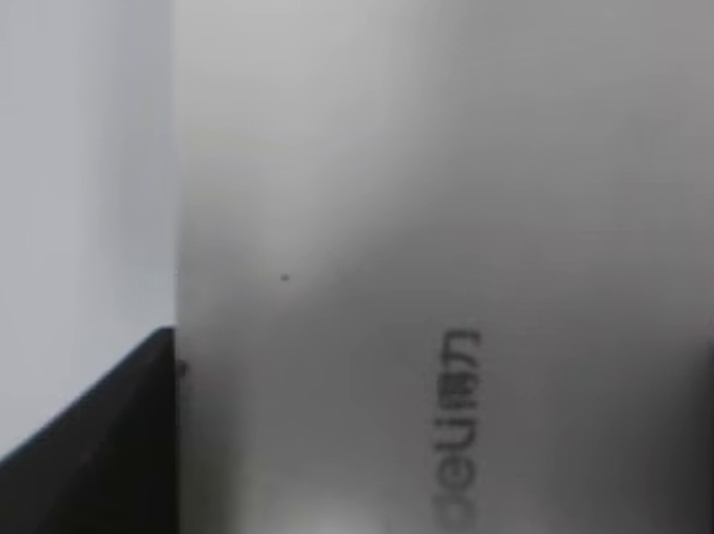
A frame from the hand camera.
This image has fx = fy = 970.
the eraser near (442, 144) distance to camera (cm) ... 10.7
estimated depth of the spot at pixel (480, 109) (cm) ... 10.7
camera range to the spot at pixel (517, 150) (cm) ... 10.7
straight-line distance the eraser near (442, 144) to the spot at pixel (421, 529) (cm) ... 4.3
the spot at pixel (93, 46) observed depth (cm) ... 17.2
the spot at pixel (371, 253) distance from lens (cm) ... 10.8
